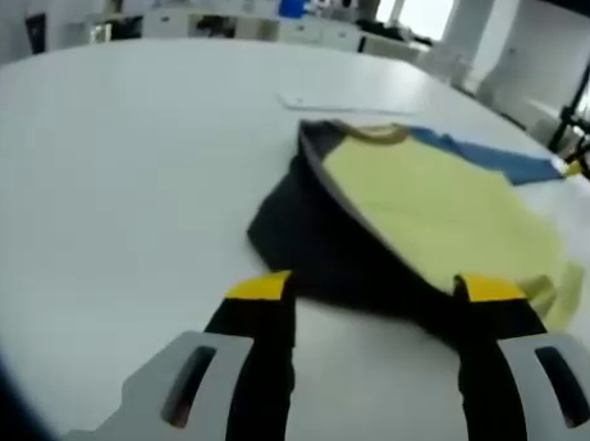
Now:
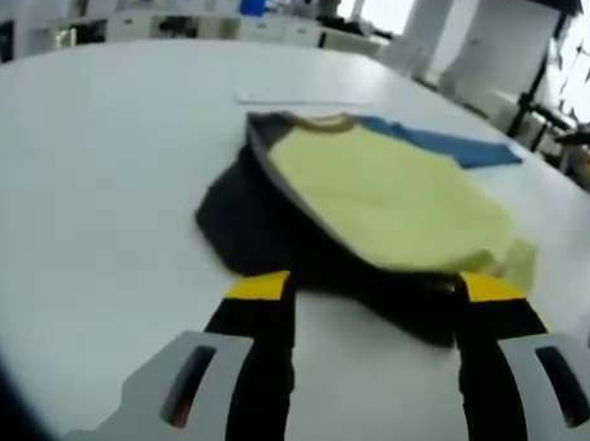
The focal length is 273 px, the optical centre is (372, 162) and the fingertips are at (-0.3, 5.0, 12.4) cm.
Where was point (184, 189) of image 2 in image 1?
[237, 198]
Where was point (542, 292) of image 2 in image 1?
[584, 315]
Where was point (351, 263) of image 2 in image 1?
[408, 282]
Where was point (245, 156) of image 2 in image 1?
[298, 165]
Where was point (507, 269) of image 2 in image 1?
[559, 294]
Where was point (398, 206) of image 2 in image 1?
[453, 224]
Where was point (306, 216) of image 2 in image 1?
[365, 230]
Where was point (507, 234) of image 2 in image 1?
[559, 257]
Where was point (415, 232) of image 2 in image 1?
[471, 251]
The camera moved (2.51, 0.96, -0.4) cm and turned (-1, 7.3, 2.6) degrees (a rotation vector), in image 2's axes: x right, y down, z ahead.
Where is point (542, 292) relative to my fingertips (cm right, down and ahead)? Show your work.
Match in image 1: (584, 315)
Lens distortion: too large to triangulate
Depth by eye: about 23.6 cm
Right of the camera: about 18.9 cm
Down from the camera: about 14.5 cm
From the fingertips = (right, down, depth) - fingertips = (18.9, 14.5, 23.6) - (-0.3, 5.0, 12.4) = (19.2, 9.5, 11.2) cm
Between the fingers? no
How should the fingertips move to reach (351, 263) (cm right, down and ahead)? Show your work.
Match in image 1: (408, 282)
Lens distortion: too large to triangulate
Depth by eye: about 20.2 cm
Right of the camera: about -1.7 cm
Down from the camera: about 7.9 cm
From the fingertips = (right, down, depth) - fingertips = (-1.7, 7.9, 20.2) - (-0.3, 5.0, 12.4) = (-1.4, 2.9, 7.8) cm
Between the fingers? no
